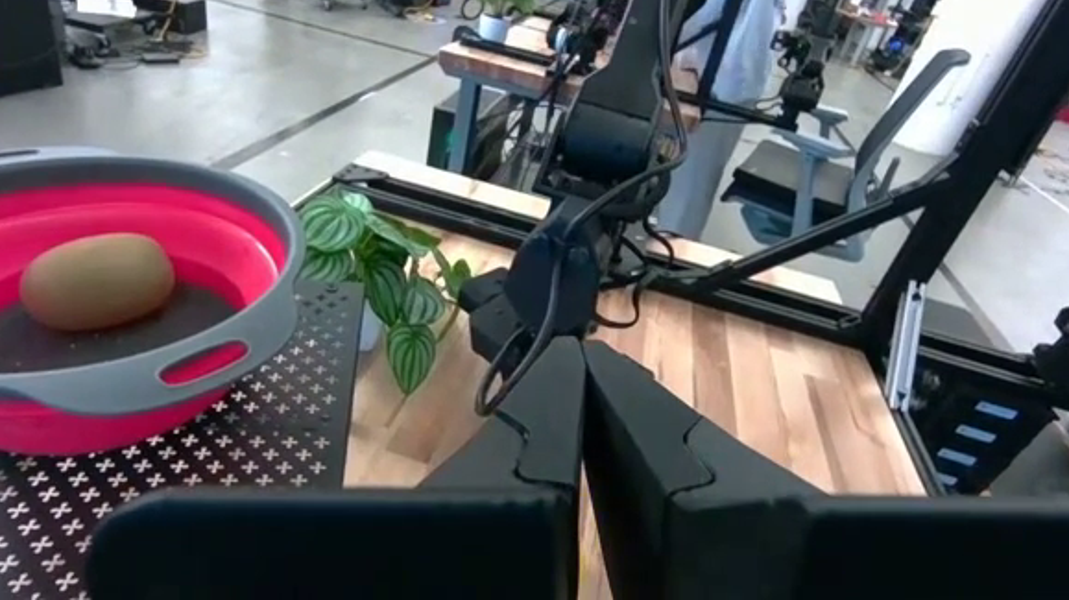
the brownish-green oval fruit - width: 49 mm.
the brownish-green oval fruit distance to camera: 318 mm.
